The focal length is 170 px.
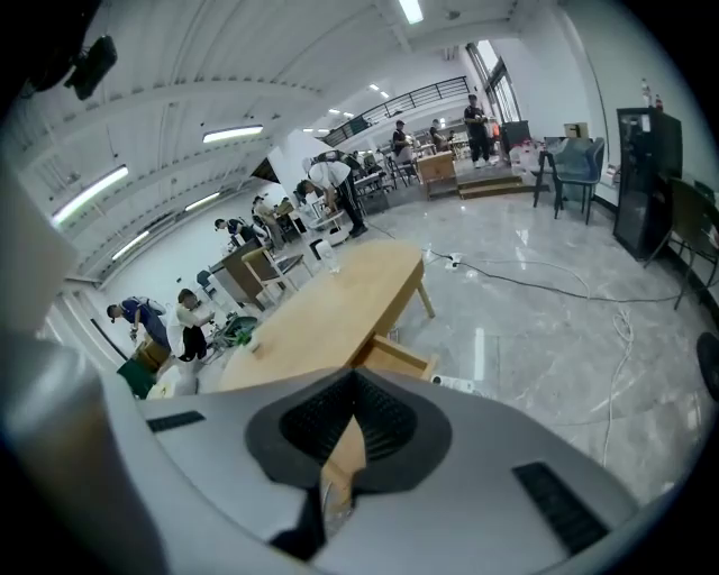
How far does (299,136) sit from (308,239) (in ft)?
9.576

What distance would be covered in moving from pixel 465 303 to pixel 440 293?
0.587ft

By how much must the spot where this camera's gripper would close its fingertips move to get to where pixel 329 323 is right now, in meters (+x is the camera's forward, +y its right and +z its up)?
(0.425, -0.079, -0.077)

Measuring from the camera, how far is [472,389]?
1.733 feet

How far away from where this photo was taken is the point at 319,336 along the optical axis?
0.502 m

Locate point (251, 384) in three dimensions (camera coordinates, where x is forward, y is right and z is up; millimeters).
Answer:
(428, -324, -312)

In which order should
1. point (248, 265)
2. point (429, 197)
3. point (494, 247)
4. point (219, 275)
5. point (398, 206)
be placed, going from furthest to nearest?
point (398, 206) → point (429, 197) → point (219, 275) → point (248, 265) → point (494, 247)

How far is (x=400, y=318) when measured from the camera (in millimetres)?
1020

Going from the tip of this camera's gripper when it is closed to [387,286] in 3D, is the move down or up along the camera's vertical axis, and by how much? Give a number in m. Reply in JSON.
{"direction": "up", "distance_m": 0.040}

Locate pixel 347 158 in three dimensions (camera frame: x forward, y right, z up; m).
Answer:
(2.172, -0.130, 1.823)

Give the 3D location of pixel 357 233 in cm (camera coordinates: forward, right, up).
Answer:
(268.1, 1.9, 80.9)

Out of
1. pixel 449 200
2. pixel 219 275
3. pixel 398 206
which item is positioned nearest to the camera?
pixel 219 275

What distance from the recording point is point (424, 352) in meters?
0.781

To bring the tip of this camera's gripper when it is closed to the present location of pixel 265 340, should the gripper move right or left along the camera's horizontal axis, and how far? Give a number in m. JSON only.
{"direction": "left", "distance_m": 0.339}

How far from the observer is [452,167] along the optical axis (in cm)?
228.7

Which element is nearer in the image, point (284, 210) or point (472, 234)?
point (472, 234)

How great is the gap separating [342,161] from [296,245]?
2.512 meters

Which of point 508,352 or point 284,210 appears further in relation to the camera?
point 284,210

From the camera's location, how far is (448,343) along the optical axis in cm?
75.9

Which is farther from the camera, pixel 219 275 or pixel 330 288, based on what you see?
pixel 219 275

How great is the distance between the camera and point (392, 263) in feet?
2.221

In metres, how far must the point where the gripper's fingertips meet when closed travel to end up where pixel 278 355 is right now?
0.496

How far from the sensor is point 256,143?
306.1 cm

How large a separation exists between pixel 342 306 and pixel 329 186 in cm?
220.6

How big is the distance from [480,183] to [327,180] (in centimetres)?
246.9

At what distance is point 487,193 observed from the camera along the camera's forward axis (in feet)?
6.809

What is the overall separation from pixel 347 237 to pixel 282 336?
2.416 meters
